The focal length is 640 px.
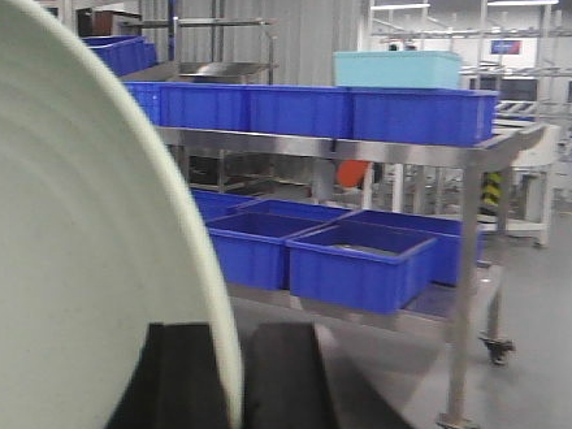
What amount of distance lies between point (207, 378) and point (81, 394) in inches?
2.61

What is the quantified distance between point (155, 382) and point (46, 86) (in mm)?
79

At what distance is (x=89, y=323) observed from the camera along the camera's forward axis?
0.15m

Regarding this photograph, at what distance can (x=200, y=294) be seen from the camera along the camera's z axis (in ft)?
0.41

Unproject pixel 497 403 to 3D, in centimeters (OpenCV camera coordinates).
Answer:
(72.1, 64.9, 231.0)

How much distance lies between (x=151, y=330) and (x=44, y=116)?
0.213 ft

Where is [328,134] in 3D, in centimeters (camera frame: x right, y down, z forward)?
(11.2, -21.4, 172.0)

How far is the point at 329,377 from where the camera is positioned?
9.6cm

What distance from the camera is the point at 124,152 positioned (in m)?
0.13

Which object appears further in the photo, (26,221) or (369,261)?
(369,261)

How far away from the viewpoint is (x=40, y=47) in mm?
134

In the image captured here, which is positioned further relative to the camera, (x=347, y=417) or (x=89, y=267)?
(x=89, y=267)

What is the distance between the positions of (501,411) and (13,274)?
2333mm

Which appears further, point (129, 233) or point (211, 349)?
point (129, 233)

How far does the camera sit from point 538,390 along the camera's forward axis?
2.43 metres

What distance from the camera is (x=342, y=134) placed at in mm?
1704

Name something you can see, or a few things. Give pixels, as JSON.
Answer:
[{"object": "teal bin", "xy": [397, 68]}]

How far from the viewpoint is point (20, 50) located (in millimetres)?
139
